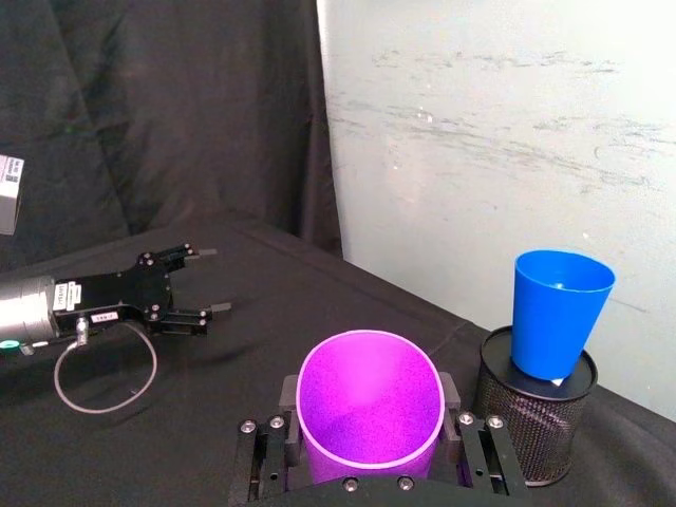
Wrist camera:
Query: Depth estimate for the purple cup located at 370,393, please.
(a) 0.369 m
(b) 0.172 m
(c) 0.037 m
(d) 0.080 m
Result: b
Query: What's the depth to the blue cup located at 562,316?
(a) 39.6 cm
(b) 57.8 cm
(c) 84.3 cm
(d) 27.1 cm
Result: d
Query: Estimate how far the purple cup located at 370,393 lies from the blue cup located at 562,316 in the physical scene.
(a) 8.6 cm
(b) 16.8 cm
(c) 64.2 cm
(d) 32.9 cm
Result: b
